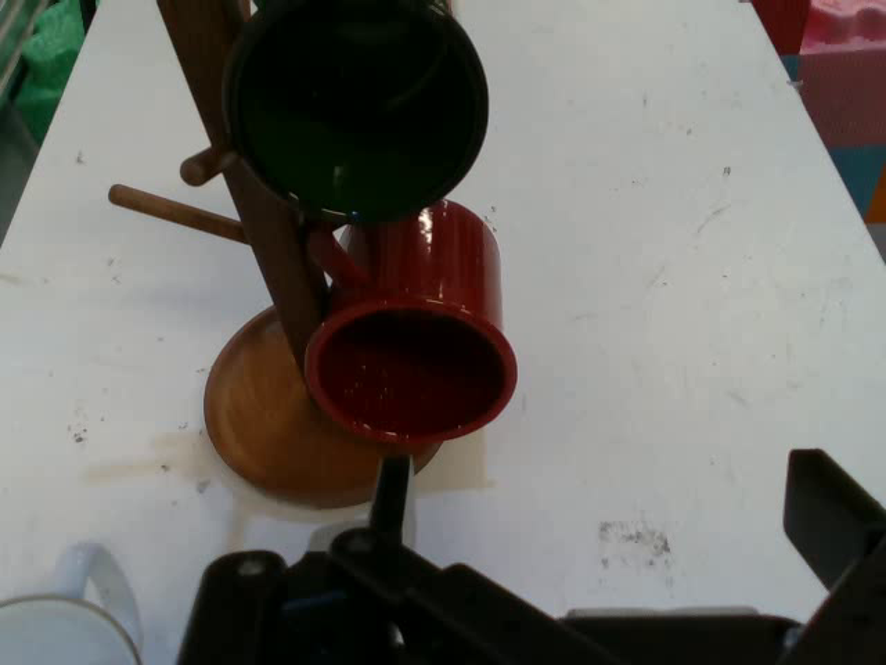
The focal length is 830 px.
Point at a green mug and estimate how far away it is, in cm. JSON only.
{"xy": [357, 97], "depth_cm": 35.6}
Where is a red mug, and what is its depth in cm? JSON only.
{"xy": [410, 363], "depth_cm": 45.1}
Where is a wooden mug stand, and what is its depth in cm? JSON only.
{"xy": [269, 430], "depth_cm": 47.4}
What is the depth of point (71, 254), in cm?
60.5
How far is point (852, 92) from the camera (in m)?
1.080
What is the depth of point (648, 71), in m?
0.661
